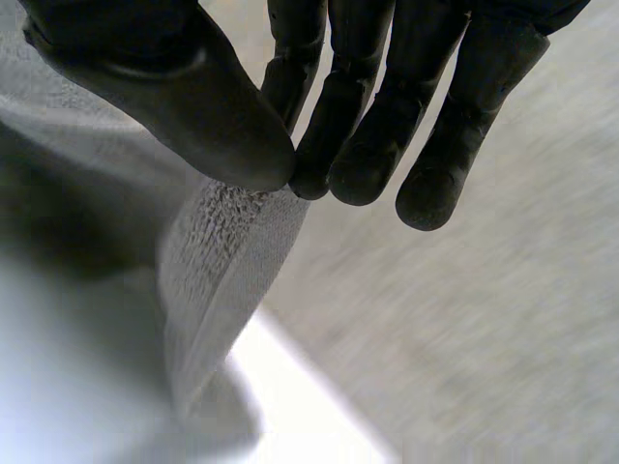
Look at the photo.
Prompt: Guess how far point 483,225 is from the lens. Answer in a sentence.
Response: The photo places point 483,225 at a depth of 0.592 meters.

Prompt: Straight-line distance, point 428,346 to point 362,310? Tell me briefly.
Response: Straight-line distance, point 428,346 to point 362,310: 0.119 meters.

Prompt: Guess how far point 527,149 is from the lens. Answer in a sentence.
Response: The depth at point 527,149 is 0.577 meters.

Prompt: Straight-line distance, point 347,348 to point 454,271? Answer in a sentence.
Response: The direct distance between point 347,348 and point 454,271 works out to 0.219 meters.

